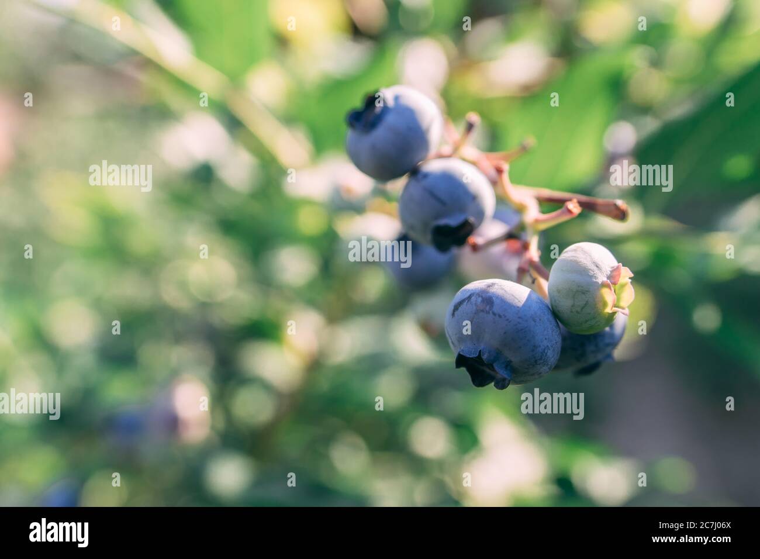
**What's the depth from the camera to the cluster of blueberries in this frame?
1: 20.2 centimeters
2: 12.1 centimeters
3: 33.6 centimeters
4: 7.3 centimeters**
2

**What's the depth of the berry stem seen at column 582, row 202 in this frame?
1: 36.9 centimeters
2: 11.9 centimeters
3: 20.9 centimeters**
2

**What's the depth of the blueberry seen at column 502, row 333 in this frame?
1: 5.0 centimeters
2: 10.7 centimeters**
2

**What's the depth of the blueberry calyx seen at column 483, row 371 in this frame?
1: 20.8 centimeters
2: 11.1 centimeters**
2

